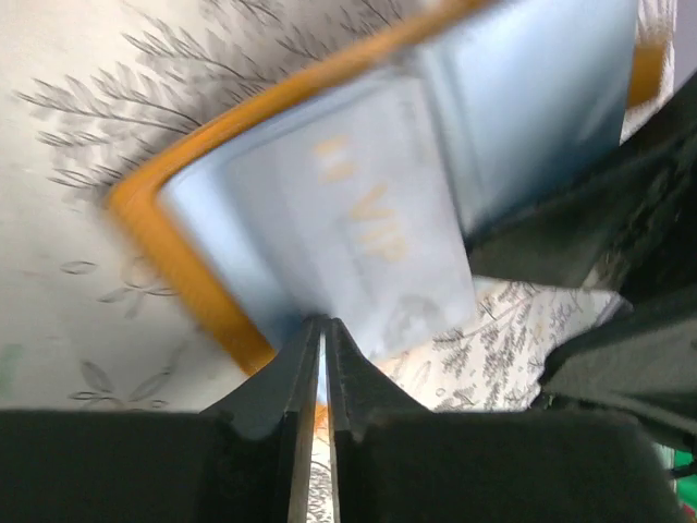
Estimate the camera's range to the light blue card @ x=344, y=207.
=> ~5.0 inches.
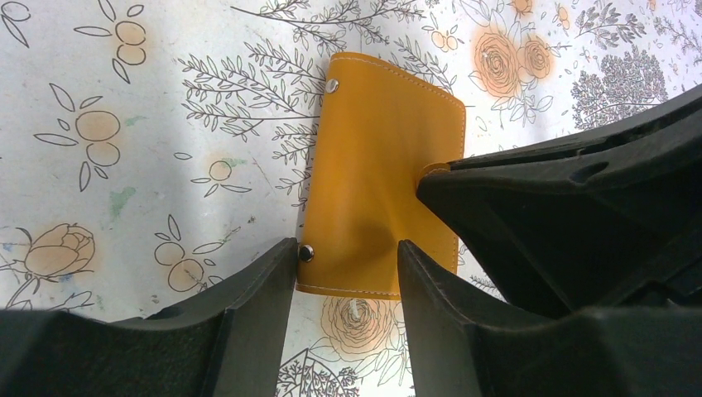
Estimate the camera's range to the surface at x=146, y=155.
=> ~5.1 inches.
